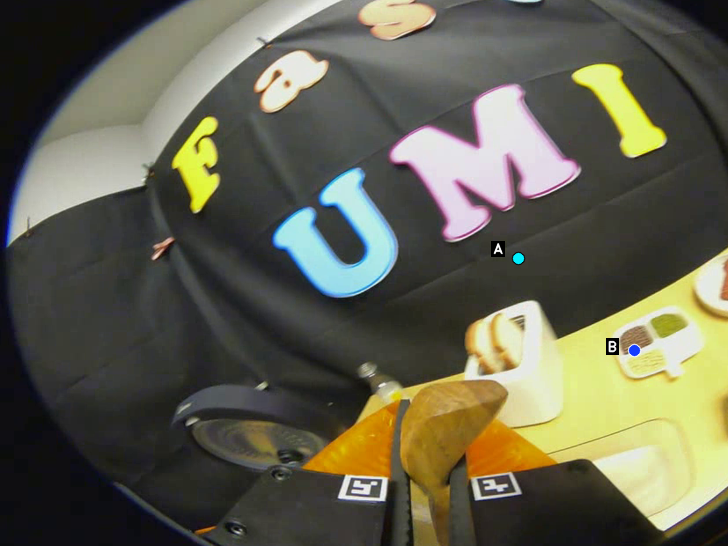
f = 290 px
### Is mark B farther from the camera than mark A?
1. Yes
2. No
2

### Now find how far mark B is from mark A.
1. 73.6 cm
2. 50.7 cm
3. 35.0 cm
3

